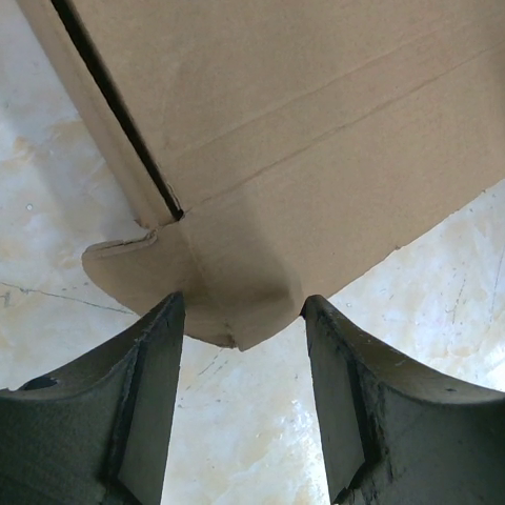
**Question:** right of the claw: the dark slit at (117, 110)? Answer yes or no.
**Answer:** No

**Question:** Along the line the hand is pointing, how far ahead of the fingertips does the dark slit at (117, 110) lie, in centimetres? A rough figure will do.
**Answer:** Roughly 3 cm

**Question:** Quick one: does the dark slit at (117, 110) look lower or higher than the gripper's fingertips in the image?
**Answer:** Higher

